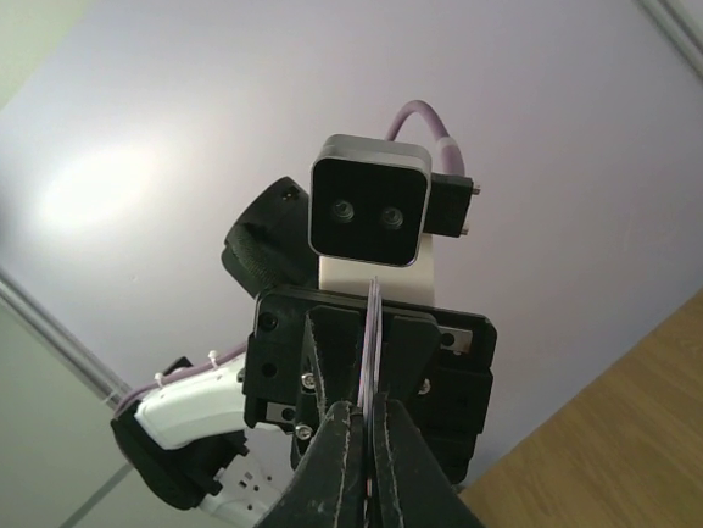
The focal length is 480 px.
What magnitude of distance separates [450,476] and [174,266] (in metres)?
0.663

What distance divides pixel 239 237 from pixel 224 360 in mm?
166

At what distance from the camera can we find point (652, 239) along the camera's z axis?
2.372 ft

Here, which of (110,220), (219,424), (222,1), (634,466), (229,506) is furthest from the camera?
(110,220)

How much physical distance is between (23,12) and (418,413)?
844 millimetres

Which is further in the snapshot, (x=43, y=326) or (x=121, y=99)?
(x=43, y=326)

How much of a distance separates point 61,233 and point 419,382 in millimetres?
779

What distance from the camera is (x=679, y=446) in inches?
20.19

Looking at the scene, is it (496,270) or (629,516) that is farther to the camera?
(496,270)

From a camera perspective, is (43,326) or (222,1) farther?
(43,326)

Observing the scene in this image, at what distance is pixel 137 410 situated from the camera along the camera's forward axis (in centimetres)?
43.9

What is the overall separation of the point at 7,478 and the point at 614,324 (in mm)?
1082

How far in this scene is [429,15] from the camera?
67.8cm

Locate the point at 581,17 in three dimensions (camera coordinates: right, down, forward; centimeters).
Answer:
(33.3, -35.6, 67.1)

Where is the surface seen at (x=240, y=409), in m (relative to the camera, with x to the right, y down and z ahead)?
(-0.085, 0.111, 0.368)

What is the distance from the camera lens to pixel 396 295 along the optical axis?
20.8 cm

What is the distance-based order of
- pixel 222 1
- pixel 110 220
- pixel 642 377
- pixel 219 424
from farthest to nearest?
pixel 110 220, pixel 222 1, pixel 642 377, pixel 219 424

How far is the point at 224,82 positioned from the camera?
2.318 feet

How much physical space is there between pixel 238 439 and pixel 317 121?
0.454 meters

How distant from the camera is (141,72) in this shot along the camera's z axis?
0.710 metres

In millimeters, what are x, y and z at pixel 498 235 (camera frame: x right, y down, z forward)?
(229, -44, 733)

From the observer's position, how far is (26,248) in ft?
2.523

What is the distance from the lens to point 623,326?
0.746 meters
